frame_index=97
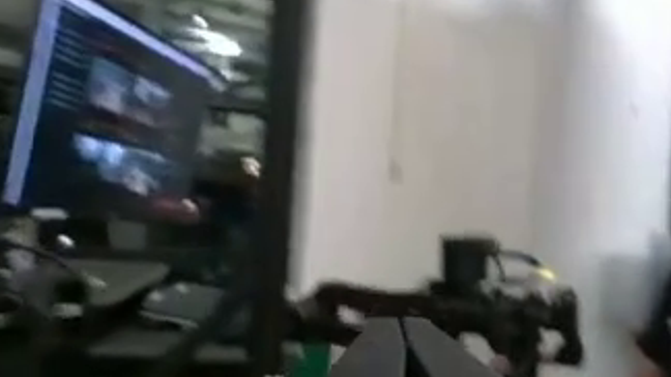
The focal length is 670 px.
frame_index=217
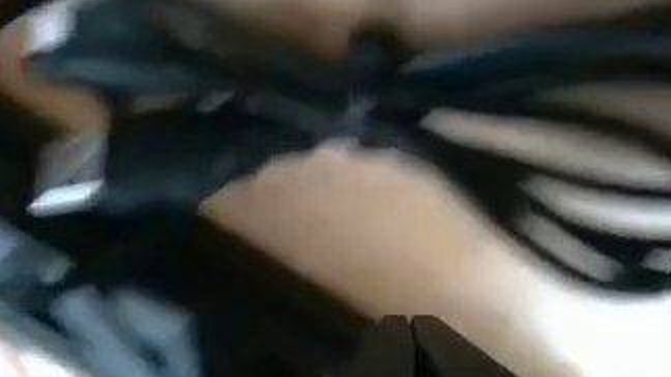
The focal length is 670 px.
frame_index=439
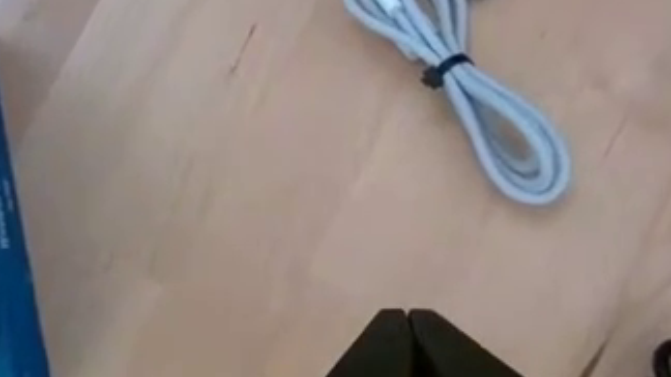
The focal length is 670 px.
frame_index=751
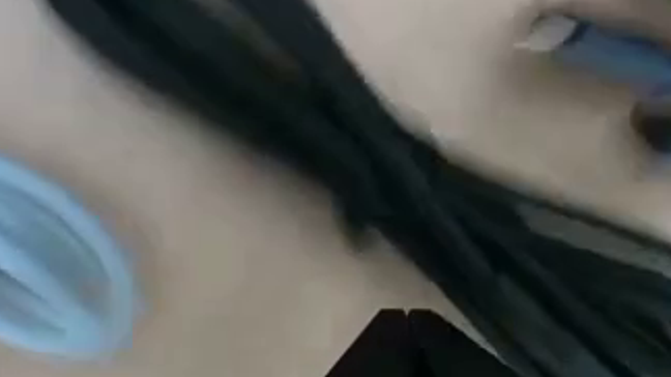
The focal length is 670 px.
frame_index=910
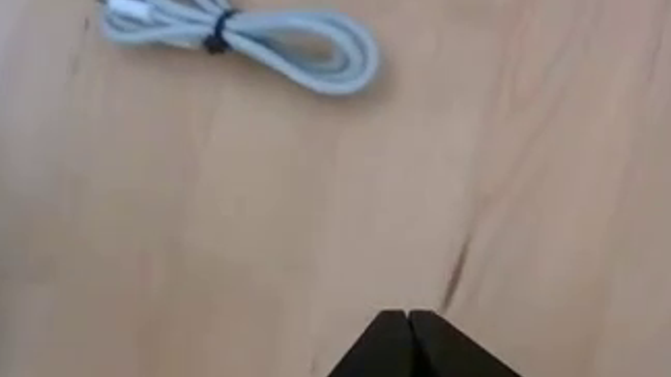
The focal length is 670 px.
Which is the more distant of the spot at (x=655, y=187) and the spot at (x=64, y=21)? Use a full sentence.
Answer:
Comparing the spot at (x=655, y=187) with the spot at (x=64, y=21), the object at greater depth is the spot at (x=64, y=21).
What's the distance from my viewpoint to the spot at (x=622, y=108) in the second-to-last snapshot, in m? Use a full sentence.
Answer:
The distance between the lens and the spot at (x=622, y=108) in the second-to-last snapshot is 0.14 m.
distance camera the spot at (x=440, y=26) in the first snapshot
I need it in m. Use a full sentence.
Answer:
The camera is separated from the spot at (x=440, y=26) in the first snapshot by 3.09 m.
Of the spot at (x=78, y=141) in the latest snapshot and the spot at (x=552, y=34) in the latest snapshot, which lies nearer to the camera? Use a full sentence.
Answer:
Comparing the spot at (x=78, y=141) in the latest snapshot and the spot at (x=552, y=34) in the latest snapshot, the smaller distance from the camera belongs to the spot at (x=552, y=34) in the latest snapshot.
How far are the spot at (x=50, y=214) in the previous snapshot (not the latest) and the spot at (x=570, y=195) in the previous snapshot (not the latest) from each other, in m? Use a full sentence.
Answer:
The direct distance between the spot at (x=50, y=214) in the previous snapshot (not the latest) and the spot at (x=570, y=195) in the previous snapshot (not the latest) works out to 0.10 m.
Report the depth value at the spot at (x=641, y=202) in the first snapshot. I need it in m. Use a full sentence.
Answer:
The camera is separated from the spot at (x=641, y=202) in the first snapshot by 3.17 m.
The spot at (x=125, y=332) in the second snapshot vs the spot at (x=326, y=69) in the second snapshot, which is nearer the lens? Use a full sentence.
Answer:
Of the spot at (x=125, y=332) in the second snapshot and the spot at (x=326, y=69) in the second snapshot, the camera is closer to the spot at (x=326, y=69) in the second snapshot.
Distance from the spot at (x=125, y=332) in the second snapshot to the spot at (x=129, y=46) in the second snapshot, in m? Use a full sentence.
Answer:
The Euclidean distance from the spot at (x=129, y=46) in the second snapshot to the spot at (x=125, y=332) in the second snapshot measures 0.08 m.
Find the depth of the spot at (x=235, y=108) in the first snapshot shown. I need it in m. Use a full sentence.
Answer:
Relative to the camera, the spot at (x=235, y=108) in the first snapshot shown sits at a depth of 3.03 m.
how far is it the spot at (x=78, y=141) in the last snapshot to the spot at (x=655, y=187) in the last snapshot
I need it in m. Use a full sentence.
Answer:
The estimated distance from the spot at (x=655, y=187) in the last snapshot to the spot at (x=78, y=141) in the last snapshot is 0.22 m.
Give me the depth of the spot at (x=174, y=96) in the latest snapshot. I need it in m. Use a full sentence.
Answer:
From the lens, the spot at (x=174, y=96) in the latest snapshot is about 0.26 m away.
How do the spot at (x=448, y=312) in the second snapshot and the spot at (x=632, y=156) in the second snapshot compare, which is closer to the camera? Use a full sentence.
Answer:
Between the spot at (x=448, y=312) in the second snapshot and the spot at (x=632, y=156) in the second snapshot, the lens is nearest to the spot at (x=632, y=156) in the second snapshot.
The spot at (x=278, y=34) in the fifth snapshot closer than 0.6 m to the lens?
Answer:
yep
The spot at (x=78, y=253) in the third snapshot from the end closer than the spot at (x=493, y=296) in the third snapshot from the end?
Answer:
nope
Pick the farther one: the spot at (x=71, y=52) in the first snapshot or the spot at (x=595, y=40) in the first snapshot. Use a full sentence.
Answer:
Seen from the camera, of the spot at (x=71, y=52) in the first snapshot and the spot at (x=595, y=40) in the first snapshot the further one is the spot at (x=595, y=40) in the first snapshot.
